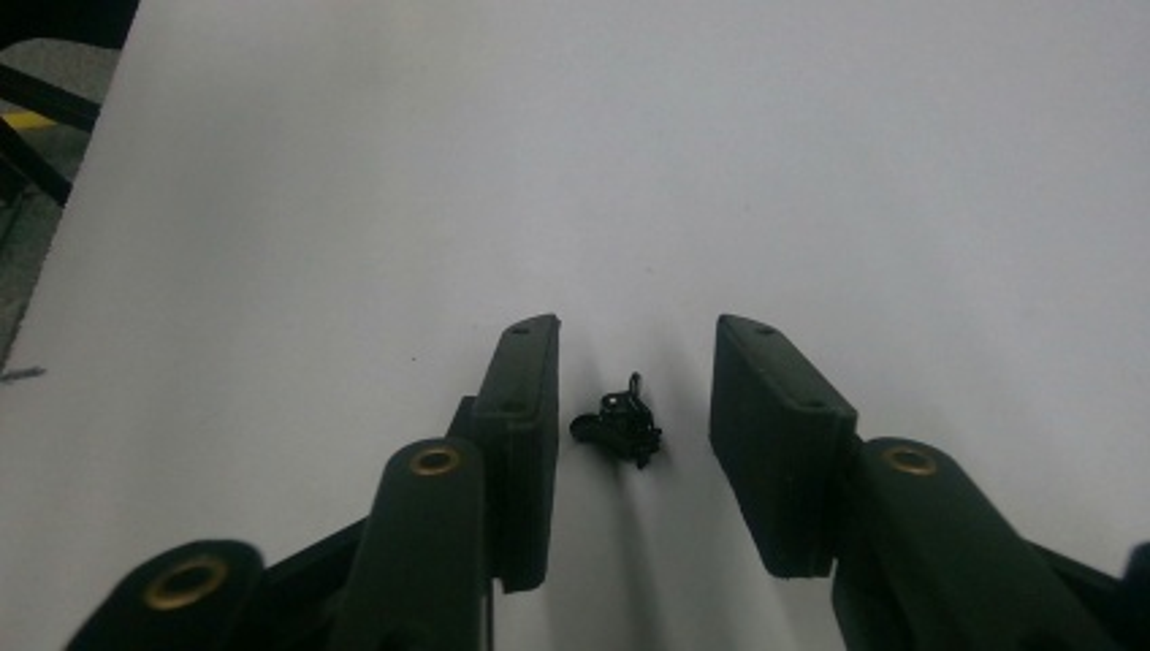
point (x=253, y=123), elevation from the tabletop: 0 centimeters
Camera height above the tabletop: 11 centimeters
